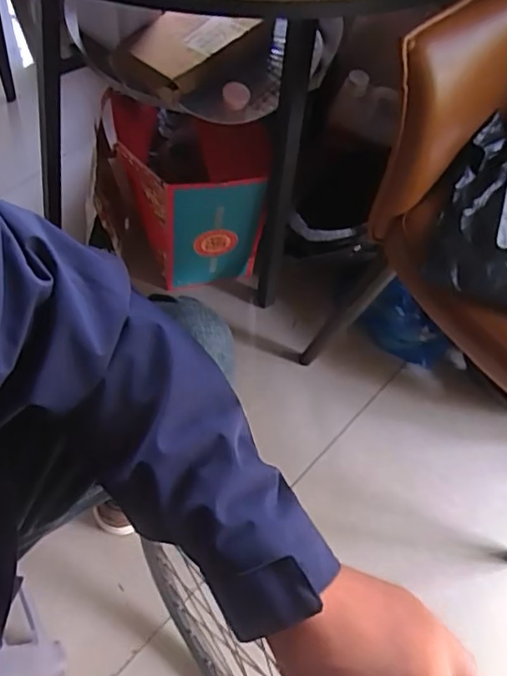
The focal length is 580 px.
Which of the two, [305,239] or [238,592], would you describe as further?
[305,239]

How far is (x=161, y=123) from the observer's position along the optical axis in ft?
3.06

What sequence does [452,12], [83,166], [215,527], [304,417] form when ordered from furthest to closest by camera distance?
[83,166] → [304,417] → [452,12] → [215,527]

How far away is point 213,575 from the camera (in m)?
0.36

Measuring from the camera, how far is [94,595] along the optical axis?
841 millimetres

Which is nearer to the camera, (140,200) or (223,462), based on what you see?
(223,462)

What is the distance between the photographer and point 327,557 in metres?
0.38

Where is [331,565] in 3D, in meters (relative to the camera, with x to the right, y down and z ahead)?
(0.045, 0.139, 0.374)

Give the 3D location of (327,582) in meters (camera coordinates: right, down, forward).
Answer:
(0.042, 0.145, 0.364)

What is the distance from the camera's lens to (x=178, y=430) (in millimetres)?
365

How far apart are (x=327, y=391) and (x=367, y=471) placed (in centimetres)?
14.1

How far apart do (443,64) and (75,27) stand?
0.48 meters

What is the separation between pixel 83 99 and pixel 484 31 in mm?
771

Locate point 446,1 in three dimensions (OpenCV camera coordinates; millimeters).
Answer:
(170, -302, 515)

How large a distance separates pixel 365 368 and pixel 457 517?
270 millimetres

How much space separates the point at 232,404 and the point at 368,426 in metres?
0.65

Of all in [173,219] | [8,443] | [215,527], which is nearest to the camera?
[215,527]

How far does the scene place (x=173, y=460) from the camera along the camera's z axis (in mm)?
360

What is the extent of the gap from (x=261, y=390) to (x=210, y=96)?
487mm

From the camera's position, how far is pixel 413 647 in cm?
33.9

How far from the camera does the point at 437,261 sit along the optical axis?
2.033 ft

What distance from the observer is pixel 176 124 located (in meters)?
0.92

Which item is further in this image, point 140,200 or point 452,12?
point 140,200
